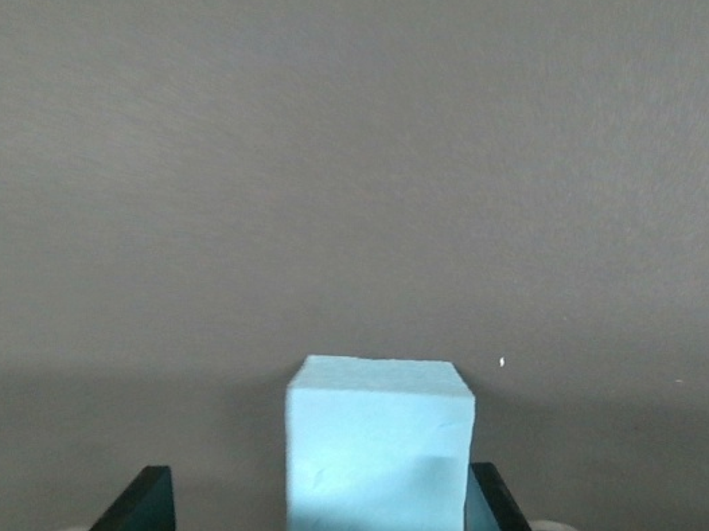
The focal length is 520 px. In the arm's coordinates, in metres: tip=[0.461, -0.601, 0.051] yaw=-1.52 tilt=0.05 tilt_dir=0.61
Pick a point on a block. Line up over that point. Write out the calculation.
Block: at (378, 465)
Going straight down, the gripper lands at: (324, 492)
Offset right in the image ≈ 0.018 m
Offset up in the image ≈ 0.009 m
Image right, in the arm's axes = (cos(yaw), sin(yaw)) = (cos(-1.52), sin(-1.52)) = (0.051, -0.999)
Image up, in the arm's axes = (-sin(yaw), cos(yaw)) = (0.999, 0.051)
Move = offset right · image right + offset up · image up = 0.018 · (0.051, -0.999) + 0.009 · (0.999, 0.051) = (0.010, -0.018) m
Goal = tip + move = (0.461, -0.601) + (0.010, -0.018) = (0.471, -0.619) m
Distance to move = √(0.010² + (-0.018)²) = 0.021 m
Lined up before moving (within 0.02 m)? 0.021 ≥ 0.02, so no
